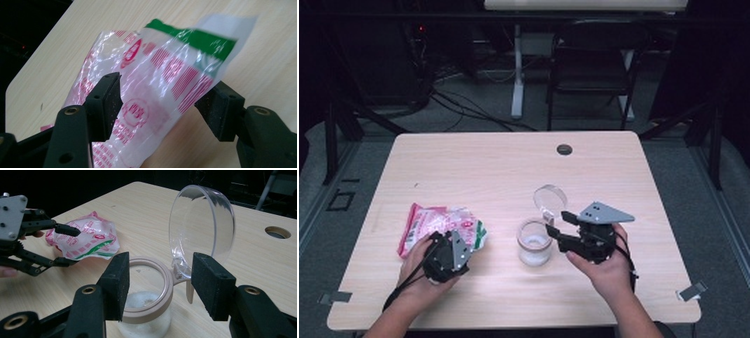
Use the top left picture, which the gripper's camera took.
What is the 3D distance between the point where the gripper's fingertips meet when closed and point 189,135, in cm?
5.2

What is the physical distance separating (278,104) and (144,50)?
105mm

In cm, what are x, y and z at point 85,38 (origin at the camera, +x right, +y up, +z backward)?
(-11.9, 8.7, -28.7)

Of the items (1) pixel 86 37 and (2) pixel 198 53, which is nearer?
(2) pixel 198 53

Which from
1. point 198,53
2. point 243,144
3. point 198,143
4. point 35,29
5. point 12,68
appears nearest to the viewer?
point 243,144

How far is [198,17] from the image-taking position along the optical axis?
17.2cm

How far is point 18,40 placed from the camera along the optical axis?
1.513 metres

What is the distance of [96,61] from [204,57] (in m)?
0.095

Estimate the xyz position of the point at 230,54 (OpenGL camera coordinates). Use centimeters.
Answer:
(4.2, 1.6, -7.8)

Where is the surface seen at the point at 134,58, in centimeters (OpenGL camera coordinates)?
(-1.1, 2.0, -12.0)

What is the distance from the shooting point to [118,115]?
110 mm

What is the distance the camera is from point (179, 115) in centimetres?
8.8

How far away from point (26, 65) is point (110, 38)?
0.386 m

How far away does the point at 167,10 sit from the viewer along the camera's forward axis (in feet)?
0.660

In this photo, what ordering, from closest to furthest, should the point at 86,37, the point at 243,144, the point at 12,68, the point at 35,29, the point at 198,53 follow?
the point at 243,144 → the point at 198,53 → the point at 86,37 → the point at 12,68 → the point at 35,29

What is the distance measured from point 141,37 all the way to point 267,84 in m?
0.105

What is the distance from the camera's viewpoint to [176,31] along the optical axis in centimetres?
10.7

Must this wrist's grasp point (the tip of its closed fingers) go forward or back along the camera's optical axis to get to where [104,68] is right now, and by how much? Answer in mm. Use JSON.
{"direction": "forward", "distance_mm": 24}

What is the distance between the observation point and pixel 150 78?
0.352 ft

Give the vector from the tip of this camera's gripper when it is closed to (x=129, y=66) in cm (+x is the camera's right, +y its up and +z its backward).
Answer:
(-2.5, 1.6, -0.9)

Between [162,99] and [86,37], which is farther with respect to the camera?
[86,37]

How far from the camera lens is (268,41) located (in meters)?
0.126

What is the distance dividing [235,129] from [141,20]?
0.196 m

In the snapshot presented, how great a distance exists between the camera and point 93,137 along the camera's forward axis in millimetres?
72

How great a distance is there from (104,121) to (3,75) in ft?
4.661

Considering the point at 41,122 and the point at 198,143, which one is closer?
the point at 198,143

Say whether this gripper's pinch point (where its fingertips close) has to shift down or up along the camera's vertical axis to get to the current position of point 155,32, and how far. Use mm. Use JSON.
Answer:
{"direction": "up", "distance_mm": 42}
